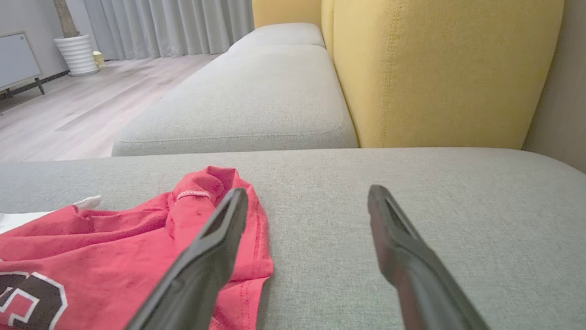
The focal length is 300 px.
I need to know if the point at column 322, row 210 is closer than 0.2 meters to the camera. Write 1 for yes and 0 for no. 0
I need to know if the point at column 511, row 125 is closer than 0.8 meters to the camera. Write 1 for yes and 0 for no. 1
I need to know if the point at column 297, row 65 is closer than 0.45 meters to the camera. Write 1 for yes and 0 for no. 0
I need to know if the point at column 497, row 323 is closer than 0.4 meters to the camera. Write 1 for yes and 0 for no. 1
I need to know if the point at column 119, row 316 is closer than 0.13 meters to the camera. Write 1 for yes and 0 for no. 0
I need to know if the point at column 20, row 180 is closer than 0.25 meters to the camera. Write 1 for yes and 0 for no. 0
